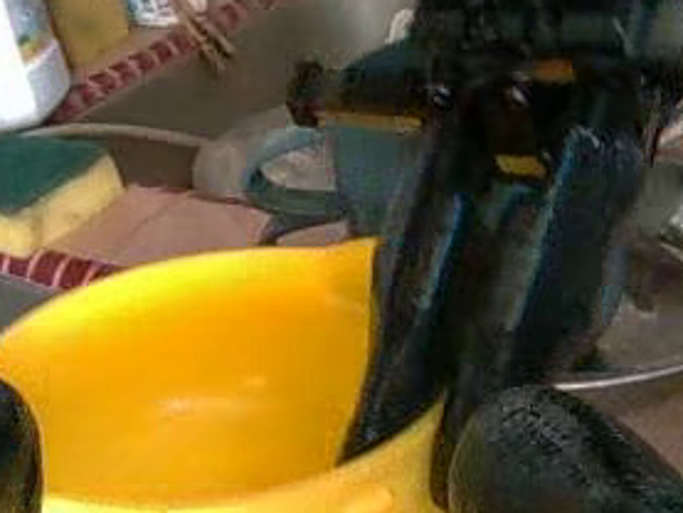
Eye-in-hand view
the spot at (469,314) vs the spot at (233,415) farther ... the spot at (233,415)
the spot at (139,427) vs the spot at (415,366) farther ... the spot at (139,427)
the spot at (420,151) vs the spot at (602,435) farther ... the spot at (420,151)
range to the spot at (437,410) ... 18.7 centimeters
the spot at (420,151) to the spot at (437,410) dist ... 5.1 centimeters
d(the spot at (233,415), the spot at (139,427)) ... 2.4 centimeters
